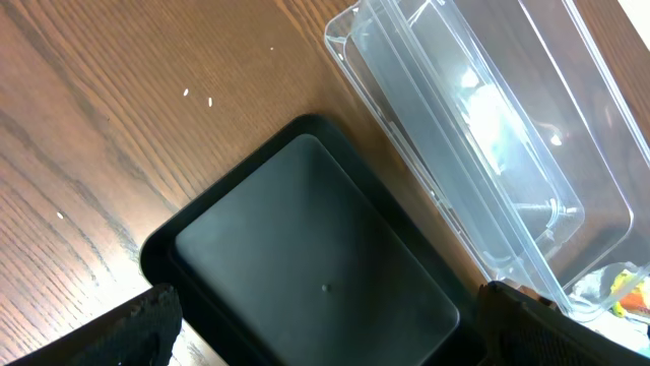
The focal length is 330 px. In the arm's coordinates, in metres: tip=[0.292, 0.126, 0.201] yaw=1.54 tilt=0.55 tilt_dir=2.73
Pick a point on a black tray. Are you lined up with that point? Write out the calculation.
Black tray: at (310, 276)
Going straight down, the gripper lands at: (273, 233)
Gap right in the picture ≈ 0.034 m
Gap up in the picture ≈ -0.039 m
Picture right, in the arm's axes = (cos(yaw), sin(yaw)) = (cos(1.54), sin(1.54)) = (0.031, 1.000)
Picture up, in the arm's axes = (-sin(yaw), cos(yaw)) = (-1.000, 0.031)
Move = gap right * picture right + gap up * picture up = 0.034 * (0.031, 1.000) + (-0.039) * (-1.000, 0.031) = (0.040, 0.033) m
Goal = tip + move = (0.292, 0.126) + (0.040, 0.033) = (0.332, 0.159) m
Distance to move = sqrt(0.040^2 + 0.033^2) = 0.052 m
Lined up (within 0.02 m)? 0.052 >= 0.02, so no
